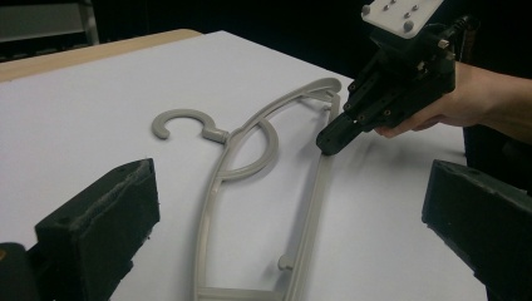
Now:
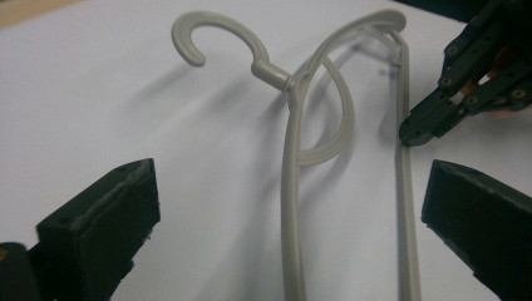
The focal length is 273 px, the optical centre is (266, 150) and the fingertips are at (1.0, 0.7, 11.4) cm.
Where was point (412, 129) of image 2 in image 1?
[324, 137]
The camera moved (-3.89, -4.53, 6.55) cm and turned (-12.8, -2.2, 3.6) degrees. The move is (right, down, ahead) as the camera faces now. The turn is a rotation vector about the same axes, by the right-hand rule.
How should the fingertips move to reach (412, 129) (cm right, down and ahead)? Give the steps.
In image 1: (324, 137)
Lens distortion: small
Without the rotation = (324, 137) rotated by (12.8, 2.2, -3.6) degrees = (335, 70)
Disparity in x = 335 - 412 = -77 px
Pixels from centre = 335 - 266 = 69 px
Depth = (focal length * move right - pixels from centre * move ahead) / disparity = (273 * (-3.89) - 69 * 6.55) / (-77) = (-1061.97 - 451.95) / (-77) = -1513.92 / (-77) = 19.7 cm
Right of the camera = (x - centre x) * depth / focal length = (412 - 266) * 19.7 / 273 = 10.5 cm
Down from the camera = (y - centre y) * depth / focal length = (129 - 150) * 19.7 / 273 = -1.5 cm
From the fingertips = (right, down, depth) - fingertips = (10.5, -1.5, 19.7) - (1.0, 0.7, 11.4) = (9.5, -2.2, 8.3) cm
Is that point where the fingertips would close? no
